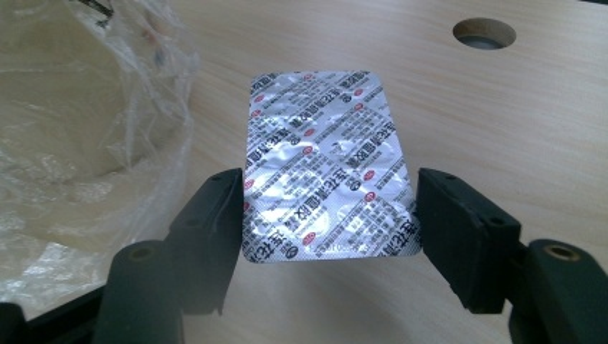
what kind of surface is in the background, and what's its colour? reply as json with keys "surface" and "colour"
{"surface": "wood-grain tabletop", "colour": "light tan"}
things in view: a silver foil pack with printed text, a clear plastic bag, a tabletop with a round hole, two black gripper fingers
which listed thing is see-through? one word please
bag
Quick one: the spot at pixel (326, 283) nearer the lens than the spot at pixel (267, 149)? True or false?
False.
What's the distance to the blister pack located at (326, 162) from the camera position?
Roughly 0.097 m.
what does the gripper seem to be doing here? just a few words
holding up a foil pack
